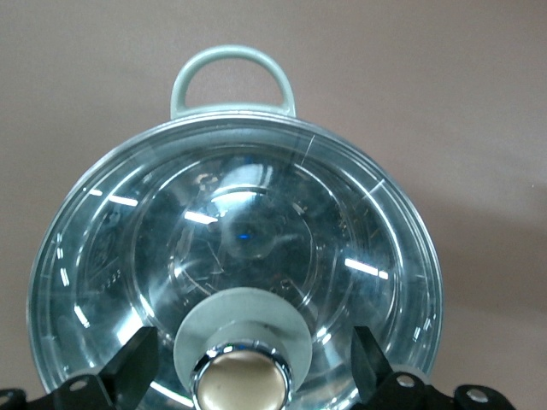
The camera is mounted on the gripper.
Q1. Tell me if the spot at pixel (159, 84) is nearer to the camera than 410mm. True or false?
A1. True

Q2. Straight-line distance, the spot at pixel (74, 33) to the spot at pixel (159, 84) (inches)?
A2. ~3.2in

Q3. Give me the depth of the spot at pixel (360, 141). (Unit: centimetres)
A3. ~32.3cm

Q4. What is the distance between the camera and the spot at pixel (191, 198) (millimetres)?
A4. ~180mm

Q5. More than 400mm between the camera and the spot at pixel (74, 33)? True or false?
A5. False

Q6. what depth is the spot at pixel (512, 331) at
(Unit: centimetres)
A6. ~38.1cm

